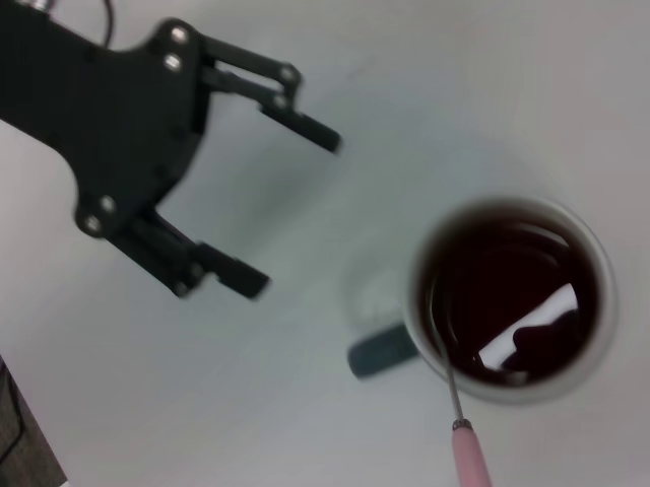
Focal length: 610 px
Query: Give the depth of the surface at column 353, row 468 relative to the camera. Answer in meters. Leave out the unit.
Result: 0.329
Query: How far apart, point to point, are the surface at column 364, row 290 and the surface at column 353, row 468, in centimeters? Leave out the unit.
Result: 9.5
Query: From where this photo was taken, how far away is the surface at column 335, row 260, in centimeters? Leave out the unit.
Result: 35.0
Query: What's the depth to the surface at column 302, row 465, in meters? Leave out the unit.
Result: 0.337
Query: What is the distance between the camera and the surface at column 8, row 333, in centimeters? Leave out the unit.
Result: 40.6
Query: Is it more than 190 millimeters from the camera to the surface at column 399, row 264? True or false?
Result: True
